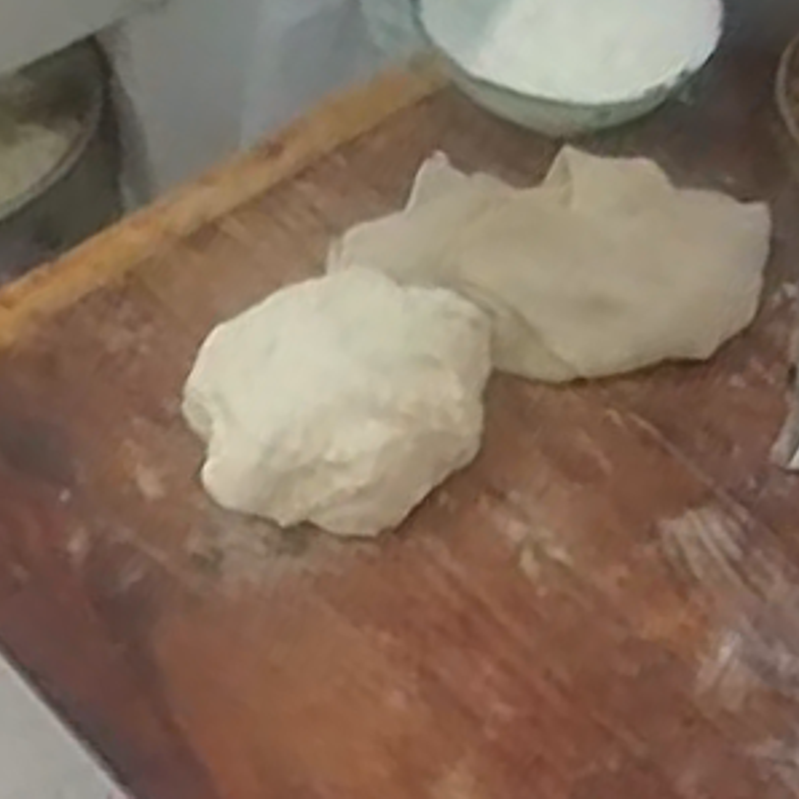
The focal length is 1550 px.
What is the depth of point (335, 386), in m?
0.730
